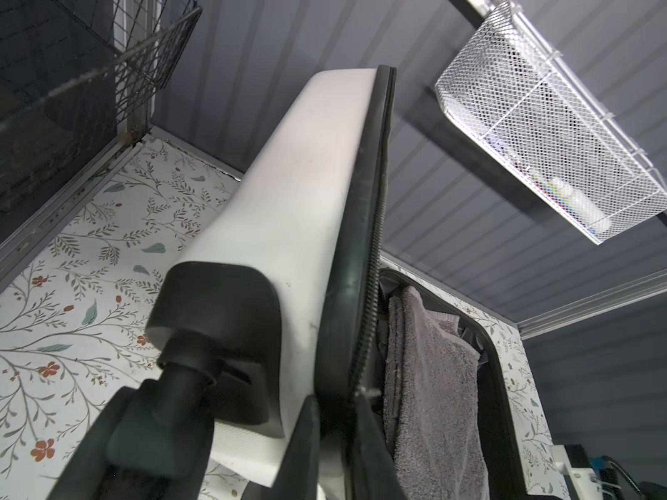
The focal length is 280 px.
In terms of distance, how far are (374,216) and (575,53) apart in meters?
0.504

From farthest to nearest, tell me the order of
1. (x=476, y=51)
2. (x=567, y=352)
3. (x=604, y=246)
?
(x=567, y=352), (x=604, y=246), (x=476, y=51)

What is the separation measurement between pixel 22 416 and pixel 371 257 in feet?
1.370

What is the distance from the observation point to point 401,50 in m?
0.430

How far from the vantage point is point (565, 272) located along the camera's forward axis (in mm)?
740

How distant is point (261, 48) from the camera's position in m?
0.450

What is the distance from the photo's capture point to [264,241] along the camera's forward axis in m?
0.108

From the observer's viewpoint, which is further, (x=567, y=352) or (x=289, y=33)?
(x=567, y=352)

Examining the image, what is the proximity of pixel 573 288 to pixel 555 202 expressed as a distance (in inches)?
19.34

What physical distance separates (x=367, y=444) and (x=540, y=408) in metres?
0.943

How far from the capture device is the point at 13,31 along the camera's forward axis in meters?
0.268

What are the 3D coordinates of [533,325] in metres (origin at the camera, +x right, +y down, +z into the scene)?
(0.650, 0.230, 0.910)

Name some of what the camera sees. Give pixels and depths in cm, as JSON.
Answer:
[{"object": "white shell", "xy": [292, 195], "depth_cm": 13.1}]

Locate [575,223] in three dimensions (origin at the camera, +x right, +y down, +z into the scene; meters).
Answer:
(0.401, -0.041, 0.466)

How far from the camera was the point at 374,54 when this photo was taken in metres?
0.438

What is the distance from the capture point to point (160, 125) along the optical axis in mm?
576

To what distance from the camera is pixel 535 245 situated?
2.239 feet

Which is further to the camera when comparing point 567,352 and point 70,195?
point 567,352
